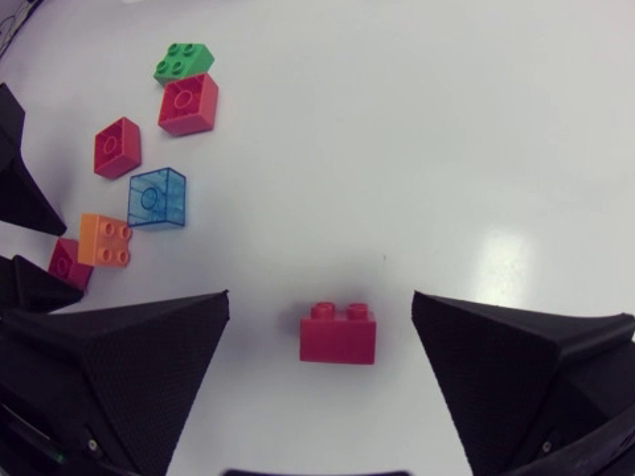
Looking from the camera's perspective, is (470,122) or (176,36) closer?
(470,122)

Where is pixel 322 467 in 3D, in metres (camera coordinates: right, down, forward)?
(0.002, 0.138, 0.142)

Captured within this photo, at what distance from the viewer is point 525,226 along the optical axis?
0.462 ft

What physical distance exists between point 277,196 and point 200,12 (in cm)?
19.4

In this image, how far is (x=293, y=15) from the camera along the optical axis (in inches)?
7.02

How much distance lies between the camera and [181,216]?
0.163 meters

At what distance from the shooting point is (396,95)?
16.0 centimetres

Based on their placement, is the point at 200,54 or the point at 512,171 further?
the point at 200,54

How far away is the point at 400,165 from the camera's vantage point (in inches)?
6.11

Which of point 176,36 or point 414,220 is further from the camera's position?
point 176,36

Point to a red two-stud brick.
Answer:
(339,332)

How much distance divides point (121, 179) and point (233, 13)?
0.519ft

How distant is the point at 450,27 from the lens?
16.0 cm

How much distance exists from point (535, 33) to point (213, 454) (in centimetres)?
38.8

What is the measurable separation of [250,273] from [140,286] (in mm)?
80

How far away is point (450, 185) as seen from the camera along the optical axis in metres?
0.150

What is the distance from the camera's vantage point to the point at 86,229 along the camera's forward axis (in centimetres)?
14.7

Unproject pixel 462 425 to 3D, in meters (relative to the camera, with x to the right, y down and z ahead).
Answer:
(0.040, 0.054, 0.066)
